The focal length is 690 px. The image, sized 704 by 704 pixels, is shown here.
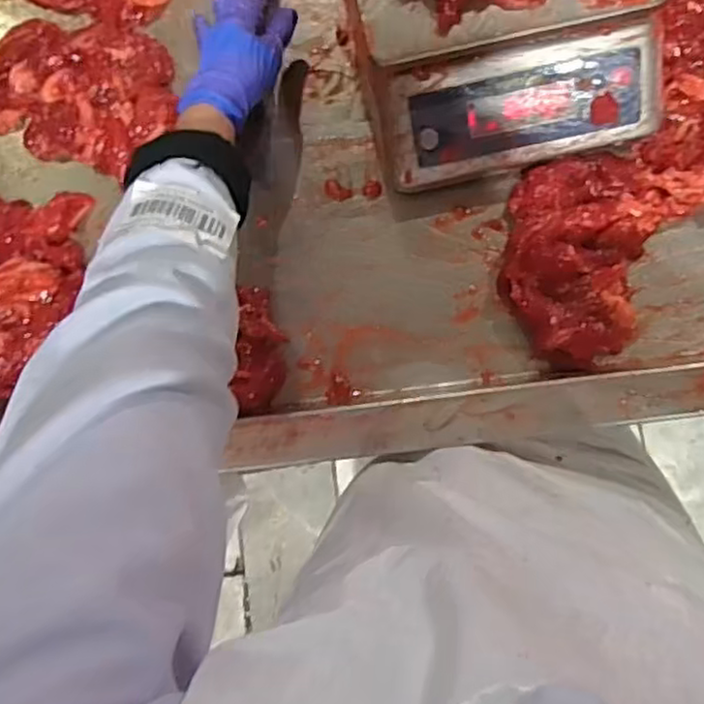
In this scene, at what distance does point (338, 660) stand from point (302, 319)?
373mm

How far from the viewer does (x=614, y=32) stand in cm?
47.4

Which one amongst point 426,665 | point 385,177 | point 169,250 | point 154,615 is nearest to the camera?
point 426,665

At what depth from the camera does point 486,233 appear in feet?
1.858

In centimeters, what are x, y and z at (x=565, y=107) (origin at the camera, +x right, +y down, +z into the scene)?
(16.8, -19.3, 51.0)

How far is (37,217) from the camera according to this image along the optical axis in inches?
23.39

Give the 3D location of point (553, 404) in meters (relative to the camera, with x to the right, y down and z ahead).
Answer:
(0.153, 0.037, 0.519)

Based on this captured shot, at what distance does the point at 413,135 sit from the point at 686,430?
105.4 cm

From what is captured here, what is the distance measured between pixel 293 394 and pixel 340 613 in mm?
332

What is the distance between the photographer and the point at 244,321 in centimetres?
57.4

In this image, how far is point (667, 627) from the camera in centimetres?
26.3

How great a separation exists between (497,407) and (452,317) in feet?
0.290

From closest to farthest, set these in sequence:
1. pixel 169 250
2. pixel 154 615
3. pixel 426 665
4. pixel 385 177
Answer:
pixel 426 665, pixel 154 615, pixel 169 250, pixel 385 177

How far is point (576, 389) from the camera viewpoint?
514 mm

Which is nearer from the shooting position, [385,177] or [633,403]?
[633,403]

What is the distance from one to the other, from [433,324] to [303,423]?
13.3 centimetres

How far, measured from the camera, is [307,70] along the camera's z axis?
0.589 meters

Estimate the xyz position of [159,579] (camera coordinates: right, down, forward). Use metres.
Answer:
(-0.068, 0.080, 0.264)

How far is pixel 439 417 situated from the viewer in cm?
53.3

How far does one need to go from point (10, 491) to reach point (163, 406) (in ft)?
0.226

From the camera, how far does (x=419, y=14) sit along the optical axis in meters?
0.468

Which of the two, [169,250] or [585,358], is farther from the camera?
[585,358]
